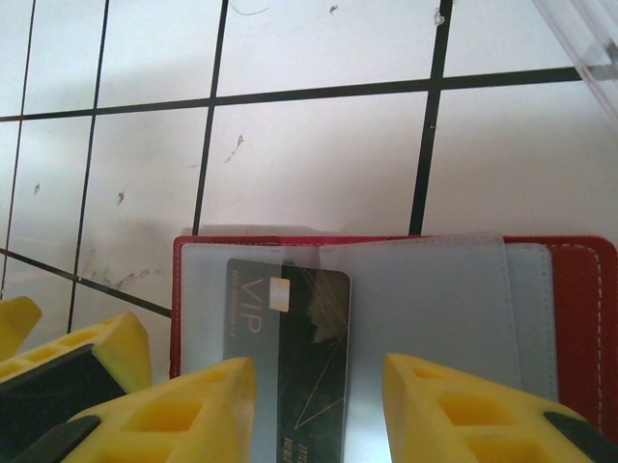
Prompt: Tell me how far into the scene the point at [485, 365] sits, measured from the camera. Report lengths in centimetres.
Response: 10

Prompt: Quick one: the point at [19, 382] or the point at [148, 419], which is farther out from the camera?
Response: point at [19, 382]

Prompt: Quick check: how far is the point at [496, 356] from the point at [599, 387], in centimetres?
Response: 2

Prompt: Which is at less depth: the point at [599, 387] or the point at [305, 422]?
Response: point at [599, 387]

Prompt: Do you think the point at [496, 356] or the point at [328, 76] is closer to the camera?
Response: point at [496, 356]

